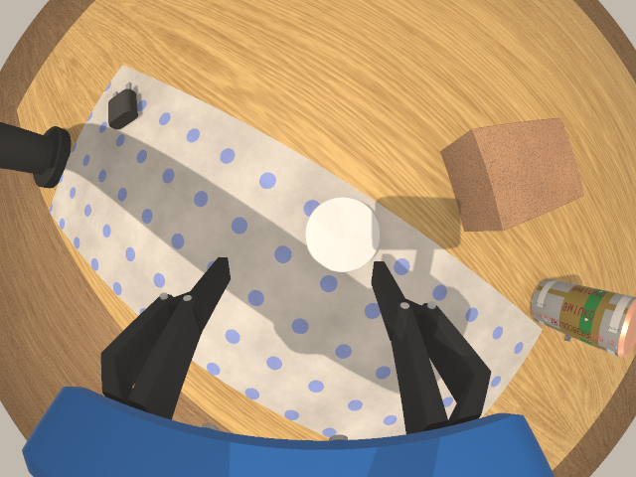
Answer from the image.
**Question:** how about the cylinder seen at (342, 234), is it farther than 9 cm from the camera
Write 1 for yes and 0 for no.
**Answer:** 1

**Question:** Where along the depth axis is the box seen at (512, 173), counting from the camera? No need to be exact.
**Answer:** 16 cm

**Question:** distance camera the charger seen at (122, 107)
No need to be exact.
**Answer:** 20 cm

**Question:** Estimate how far from the lens the can seen at (587, 315) is. No need to be exact.
**Answer:** 13 cm

**Question:** What's the distance from my viewpoint to point (568, 122)? No need to be exact.
**Answer:** 22 cm

**Question:** What is the distance between the camera and point (526, 91)? No need to be exact.
**Answer:** 22 cm

**Question:** How far back from the lens is point (517, 383)? No need to be exact.
**Answer:** 22 cm

